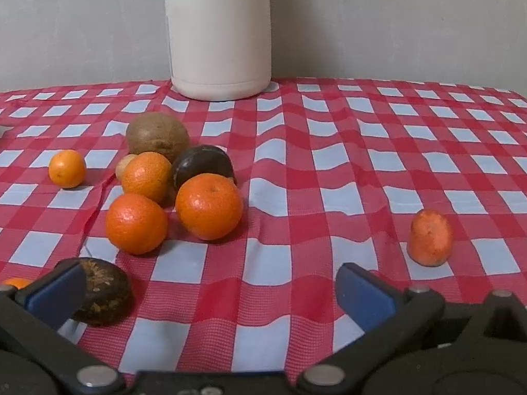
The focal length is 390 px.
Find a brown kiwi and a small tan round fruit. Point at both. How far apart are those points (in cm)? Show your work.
Brown kiwi: pixel (154, 130), depth ~ 30.0 cm
Small tan round fruit: pixel (119, 170), depth ~ 29.0 cm
Offset in the image plane ~ 4.0 cm
Depth offset = 30.0 - 29.0 = 1.0 cm
Straight-line distance = sqrt(offset in the image plane**2 + depth offset**2) = sqrt(4.0**2 + 1.0**2) = 4.1 cm
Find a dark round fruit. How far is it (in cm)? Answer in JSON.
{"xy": [108, 301], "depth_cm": 18.1}
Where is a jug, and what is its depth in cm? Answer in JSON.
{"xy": [217, 4], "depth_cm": 38.4}
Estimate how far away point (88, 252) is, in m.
0.235
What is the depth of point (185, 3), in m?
0.394
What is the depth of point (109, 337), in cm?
17.8
